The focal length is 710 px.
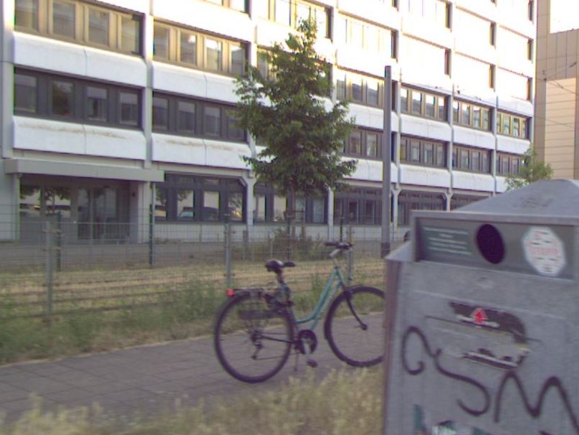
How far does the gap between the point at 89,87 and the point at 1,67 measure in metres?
5.37

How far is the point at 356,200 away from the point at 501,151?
17.1 metres

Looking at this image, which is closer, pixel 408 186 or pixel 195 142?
pixel 195 142

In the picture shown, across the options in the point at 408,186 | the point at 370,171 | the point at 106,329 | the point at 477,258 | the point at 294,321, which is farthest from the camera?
the point at 408,186

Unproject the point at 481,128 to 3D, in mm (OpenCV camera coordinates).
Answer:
(14418, -6426, 52149)

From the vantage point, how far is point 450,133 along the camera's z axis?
49.2m

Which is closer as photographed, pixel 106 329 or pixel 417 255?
pixel 417 255

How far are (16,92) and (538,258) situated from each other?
31.6m

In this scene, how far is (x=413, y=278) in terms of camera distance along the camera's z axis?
3.39 m

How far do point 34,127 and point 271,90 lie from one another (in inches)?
385

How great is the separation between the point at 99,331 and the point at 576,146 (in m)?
71.2

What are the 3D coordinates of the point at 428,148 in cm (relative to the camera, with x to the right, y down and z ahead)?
(982, -466, 4915)

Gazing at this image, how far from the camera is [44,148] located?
3024cm

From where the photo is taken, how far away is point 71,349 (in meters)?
7.16

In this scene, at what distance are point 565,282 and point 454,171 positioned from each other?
48.4m

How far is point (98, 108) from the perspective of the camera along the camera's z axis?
35.6 metres

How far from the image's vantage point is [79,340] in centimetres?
737

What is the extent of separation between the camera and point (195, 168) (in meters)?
35.3

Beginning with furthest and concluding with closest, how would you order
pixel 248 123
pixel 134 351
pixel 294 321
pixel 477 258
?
pixel 248 123 → pixel 134 351 → pixel 294 321 → pixel 477 258

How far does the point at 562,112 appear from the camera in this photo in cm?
7244

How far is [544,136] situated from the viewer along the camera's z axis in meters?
73.9

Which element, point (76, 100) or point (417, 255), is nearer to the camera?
point (417, 255)

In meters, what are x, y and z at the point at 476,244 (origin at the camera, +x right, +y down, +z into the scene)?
(0.84, 0.12, 3.12)
